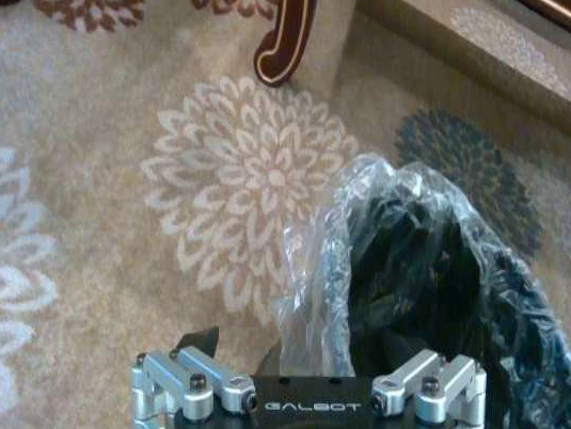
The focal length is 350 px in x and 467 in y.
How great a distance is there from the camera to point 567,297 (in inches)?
28.21

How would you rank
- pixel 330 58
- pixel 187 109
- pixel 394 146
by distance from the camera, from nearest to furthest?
pixel 187 109
pixel 394 146
pixel 330 58

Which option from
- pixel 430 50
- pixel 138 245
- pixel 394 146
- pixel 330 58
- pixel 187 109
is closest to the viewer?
pixel 138 245

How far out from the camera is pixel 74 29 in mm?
664

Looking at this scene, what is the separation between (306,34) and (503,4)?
1208 millimetres

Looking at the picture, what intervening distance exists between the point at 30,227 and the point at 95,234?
80 millimetres

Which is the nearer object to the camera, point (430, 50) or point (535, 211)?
point (535, 211)

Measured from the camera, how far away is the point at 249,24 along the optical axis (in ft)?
2.753

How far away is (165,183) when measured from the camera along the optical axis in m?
0.562

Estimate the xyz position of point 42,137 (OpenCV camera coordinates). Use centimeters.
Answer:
(-37.8, -9.0, 53.4)

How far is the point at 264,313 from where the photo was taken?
1.674 feet

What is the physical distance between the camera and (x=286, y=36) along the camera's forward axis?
0.684 meters

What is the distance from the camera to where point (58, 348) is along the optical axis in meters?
0.408

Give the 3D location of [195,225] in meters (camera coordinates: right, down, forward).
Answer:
(-0.140, 0.012, 0.541)

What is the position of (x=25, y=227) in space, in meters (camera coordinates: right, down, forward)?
(-0.352, 0.013, 0.463)

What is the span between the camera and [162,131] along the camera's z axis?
2.004 ft

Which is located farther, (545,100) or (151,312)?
(545,100)

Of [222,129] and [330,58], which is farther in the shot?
[330,58]

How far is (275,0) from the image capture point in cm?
92.0

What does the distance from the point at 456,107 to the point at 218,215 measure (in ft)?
2.363

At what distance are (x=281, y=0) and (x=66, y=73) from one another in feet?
1.308

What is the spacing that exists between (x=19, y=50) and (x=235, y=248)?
0.464 metres

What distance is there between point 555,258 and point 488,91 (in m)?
0.443
